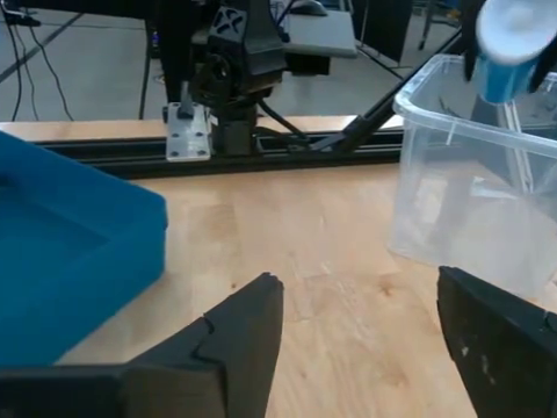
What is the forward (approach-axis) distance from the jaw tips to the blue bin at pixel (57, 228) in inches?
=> 8.7 inches
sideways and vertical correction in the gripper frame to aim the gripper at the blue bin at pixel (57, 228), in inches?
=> 10.1 inches to the left, 3.0 inches down
